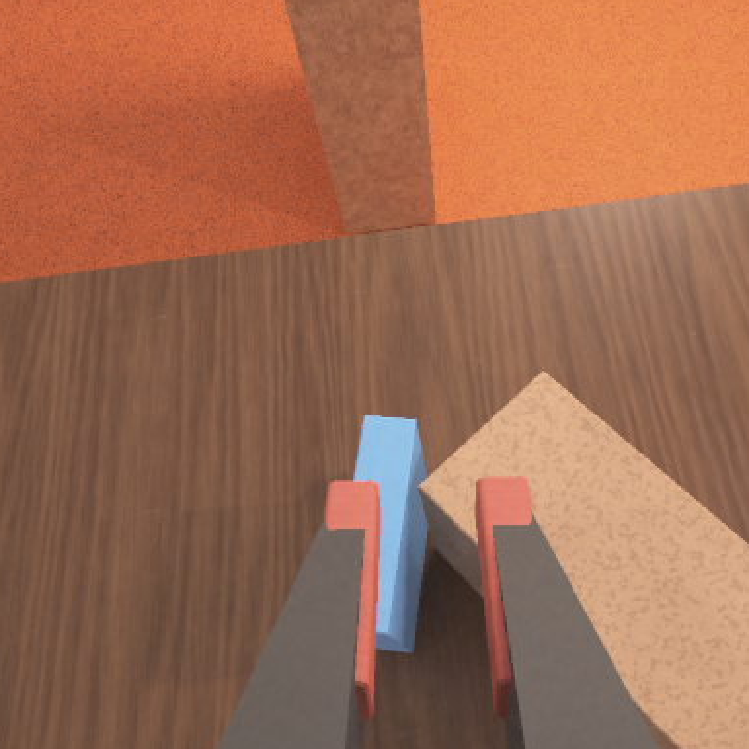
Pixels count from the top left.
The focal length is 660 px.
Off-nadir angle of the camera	28 deg
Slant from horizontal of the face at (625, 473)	0 deg
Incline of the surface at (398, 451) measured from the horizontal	1 deg
